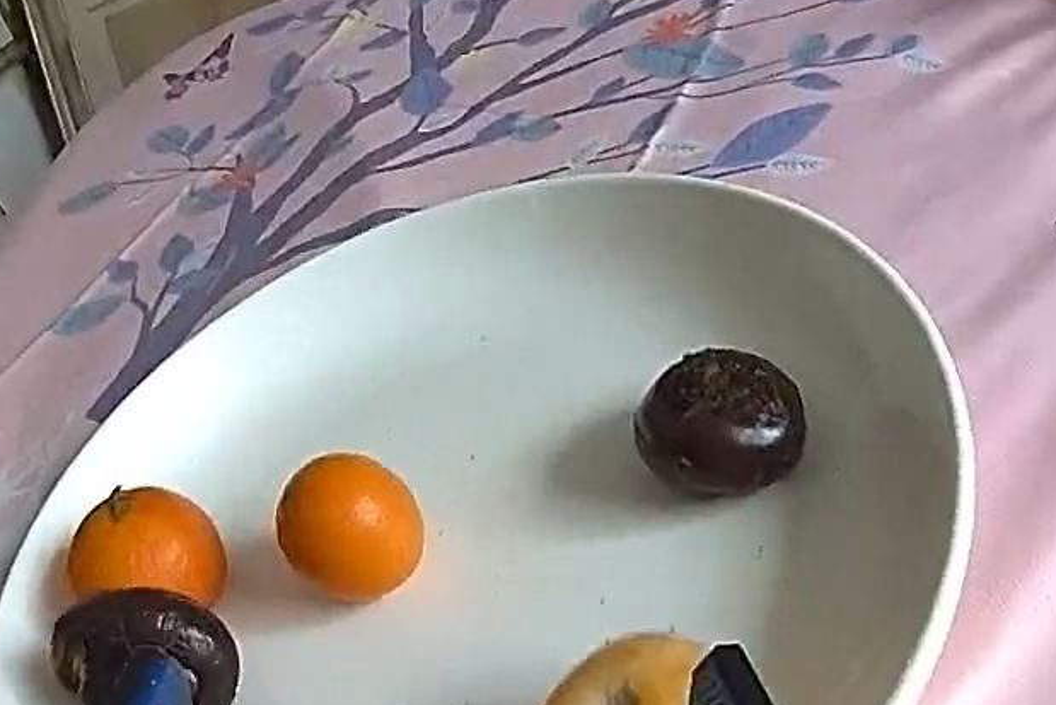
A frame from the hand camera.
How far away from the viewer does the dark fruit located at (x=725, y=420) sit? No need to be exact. That's 236 mm.
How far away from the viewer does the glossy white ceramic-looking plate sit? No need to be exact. That's 328 mm.
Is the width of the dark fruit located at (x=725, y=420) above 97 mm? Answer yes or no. No
